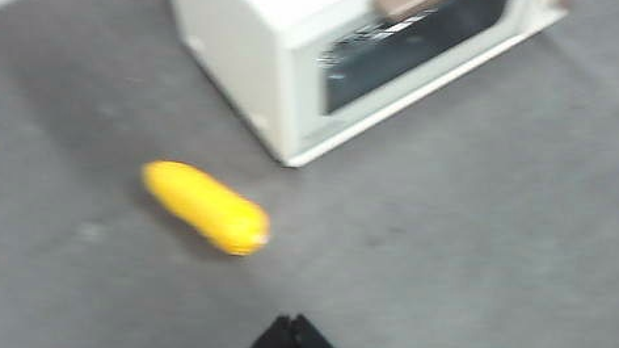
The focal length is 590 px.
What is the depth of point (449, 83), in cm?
64.0
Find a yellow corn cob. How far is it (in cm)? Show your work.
Position in the image: (232, 221)
Edge pixels: (191, 225), (218, 181)
Apparent size = √((218 - 191)² + (225 - 181)²) = 52 px
Real size ≈ 4.7 cm
Distance = focal length × real size / apparent size = 590 × 4.7 / 52 = 53.3 cm
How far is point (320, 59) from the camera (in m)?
0.458
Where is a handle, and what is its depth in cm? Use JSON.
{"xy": [404, 0], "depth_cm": 43.1}
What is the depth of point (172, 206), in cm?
55.3
